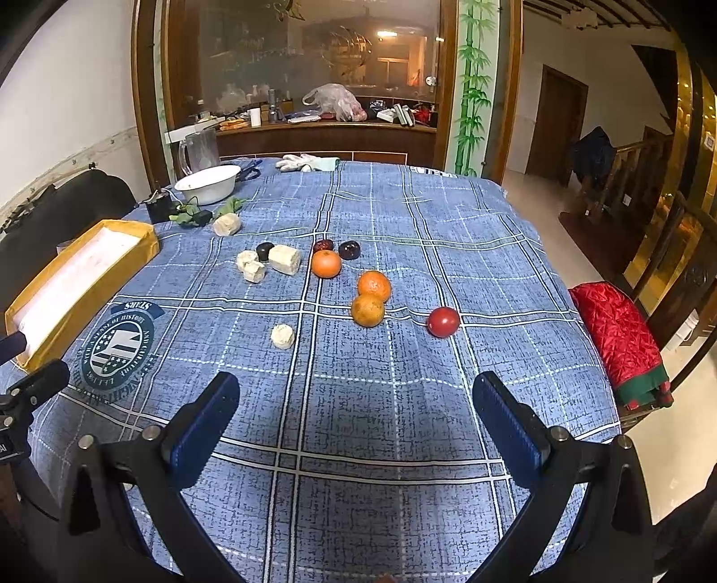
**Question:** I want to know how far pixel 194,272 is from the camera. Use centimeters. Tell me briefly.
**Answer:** Roughly 33.1 cm from the viewpoint.

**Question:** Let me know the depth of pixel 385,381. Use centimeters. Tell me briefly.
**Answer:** Depth: 22.3 cm.

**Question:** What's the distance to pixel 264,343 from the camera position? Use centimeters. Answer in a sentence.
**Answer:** It's about 25.1 cm away.

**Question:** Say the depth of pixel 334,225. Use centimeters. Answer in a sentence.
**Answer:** The camera is 41.9 cm from pixel 334,225.

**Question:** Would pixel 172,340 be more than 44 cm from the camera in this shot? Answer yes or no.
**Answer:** No

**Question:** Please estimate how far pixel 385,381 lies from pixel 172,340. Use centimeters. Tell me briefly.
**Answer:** 22.2 cm or so.

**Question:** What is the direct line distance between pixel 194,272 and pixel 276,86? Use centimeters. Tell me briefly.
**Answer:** About 107.9 cm, straight-line.

